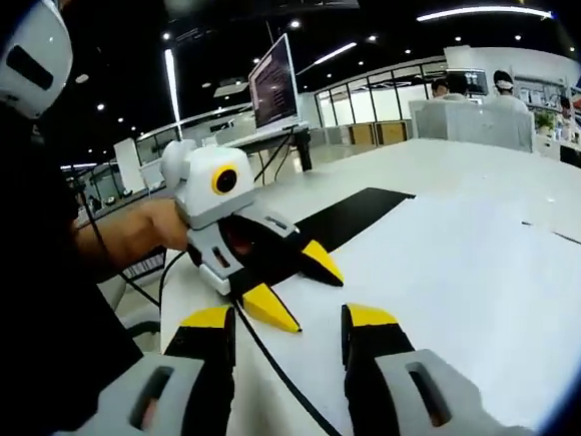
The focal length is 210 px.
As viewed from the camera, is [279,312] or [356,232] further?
[356,232]

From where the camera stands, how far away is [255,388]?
10.5 centimetres

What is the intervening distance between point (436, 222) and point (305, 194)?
0.919 feet

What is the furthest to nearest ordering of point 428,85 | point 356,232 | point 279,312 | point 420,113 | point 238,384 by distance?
1. point 428,85
2. point 420,113
3. point 356,232
4. point 279,312
5. point 238,384

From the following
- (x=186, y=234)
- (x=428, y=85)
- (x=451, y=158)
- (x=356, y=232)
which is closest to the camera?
(x=186, y=234)

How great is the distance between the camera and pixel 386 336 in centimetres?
7.3

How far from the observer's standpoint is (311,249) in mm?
192

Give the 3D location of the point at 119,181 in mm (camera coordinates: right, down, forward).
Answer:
(-4512, -950, 4190)

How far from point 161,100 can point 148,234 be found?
205.77 inches

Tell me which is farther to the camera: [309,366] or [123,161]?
[123,161]

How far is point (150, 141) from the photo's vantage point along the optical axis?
468.6cm

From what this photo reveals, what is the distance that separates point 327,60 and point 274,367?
552.2 centimetres

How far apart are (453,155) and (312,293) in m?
0.67

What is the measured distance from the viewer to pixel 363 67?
4.48 metres

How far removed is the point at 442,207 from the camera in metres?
0.26

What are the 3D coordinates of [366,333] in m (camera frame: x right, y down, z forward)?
(0.033, 0.050, 0.078)

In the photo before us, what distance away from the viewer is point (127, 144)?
165.52 inches

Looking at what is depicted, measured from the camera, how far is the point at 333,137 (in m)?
5.64

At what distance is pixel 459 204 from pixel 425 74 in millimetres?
5998

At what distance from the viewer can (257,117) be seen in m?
0.70

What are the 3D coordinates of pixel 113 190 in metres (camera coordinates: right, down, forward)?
(-4.609, -0.701, 4.059)

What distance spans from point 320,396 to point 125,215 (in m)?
0.29

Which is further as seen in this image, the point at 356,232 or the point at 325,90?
the point at 325,90
